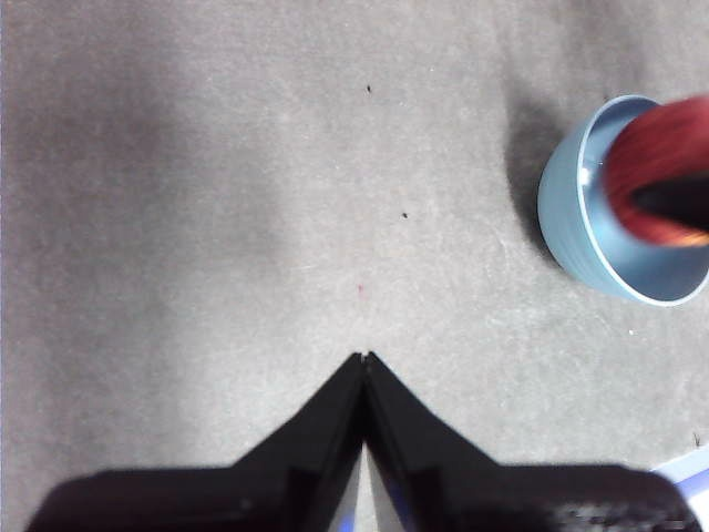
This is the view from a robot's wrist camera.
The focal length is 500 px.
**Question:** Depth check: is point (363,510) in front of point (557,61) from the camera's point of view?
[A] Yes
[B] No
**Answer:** [A]

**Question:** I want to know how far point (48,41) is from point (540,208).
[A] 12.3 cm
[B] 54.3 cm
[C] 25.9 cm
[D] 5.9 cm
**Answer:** [C]

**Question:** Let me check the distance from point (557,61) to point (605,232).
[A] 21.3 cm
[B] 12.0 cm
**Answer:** [B]

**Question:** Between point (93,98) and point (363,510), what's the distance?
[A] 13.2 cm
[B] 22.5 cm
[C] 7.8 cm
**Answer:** [B]

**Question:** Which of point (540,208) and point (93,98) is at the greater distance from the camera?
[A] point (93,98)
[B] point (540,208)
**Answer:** [B]

